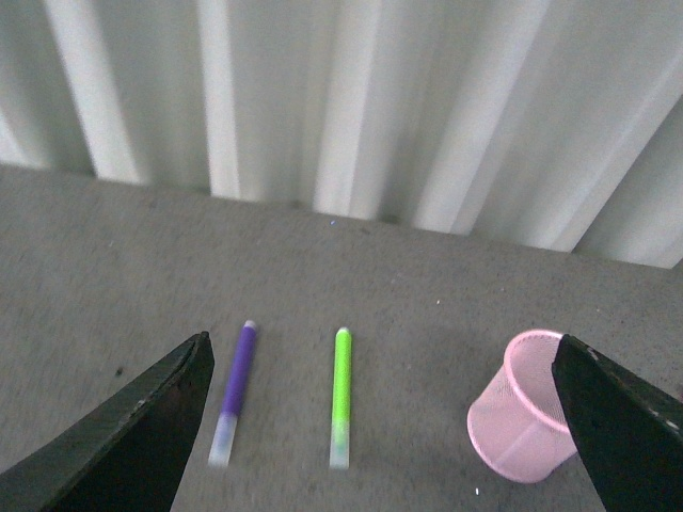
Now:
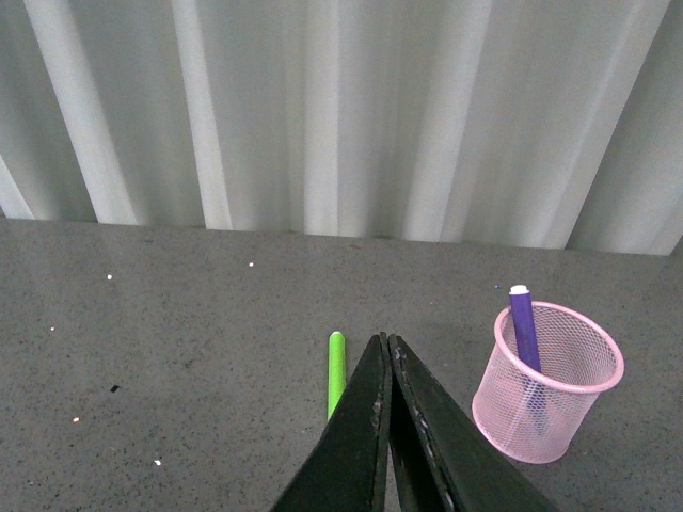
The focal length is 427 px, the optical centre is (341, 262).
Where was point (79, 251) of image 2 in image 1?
[78, 209]
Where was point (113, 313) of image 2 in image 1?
[116, 286]
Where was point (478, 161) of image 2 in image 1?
[503, 158]
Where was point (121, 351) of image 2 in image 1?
[125, 330]
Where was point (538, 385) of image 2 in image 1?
[540, 424]
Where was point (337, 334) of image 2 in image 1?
[345, 331]
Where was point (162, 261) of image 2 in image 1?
[166, 230]
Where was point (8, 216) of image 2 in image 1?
[1, 159]
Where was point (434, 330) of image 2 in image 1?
[439, 332]
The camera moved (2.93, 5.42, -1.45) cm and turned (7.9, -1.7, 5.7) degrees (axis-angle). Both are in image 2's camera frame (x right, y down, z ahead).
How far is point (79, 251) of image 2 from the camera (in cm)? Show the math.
In image 1: (78, 209)
Lens distortion: small
Without the rotation = (78, 209) rotated by (-7.9, 1.7, -5.7) degrees = (95, 294)
Disparity in y = 294 - 251 = 43 px
Pixels from centre = 294 - 262 = 32 px
Depth = (focal length * move down - pixels from centre * move ahead) / disparity = (427 * 5.42 - 32 * (-1.45)) / 43 = (2314.34 - (-46.4)) / 43 = 2360.74 / 43 = 54.9 cm
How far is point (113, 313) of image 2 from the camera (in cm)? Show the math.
In image 1: (116, 286)
Lens distortion: small
Without the rotation = (116, 286) rotated by (-7.9, 1.7, -5.7) degrees = (134, 367)
Disparity in y = 367 - 313 = 54 px
Pixels from centre = 367 - 262 = 105 px
Depth = (focal length * move down - pixels from centre * move ahead) / disparity = (427 * 5.42 - 105 * (-1.45)) / 54 = (2314.34 - (-152.25)) / 54 = 2466.59 / 54 = 45.7 cm
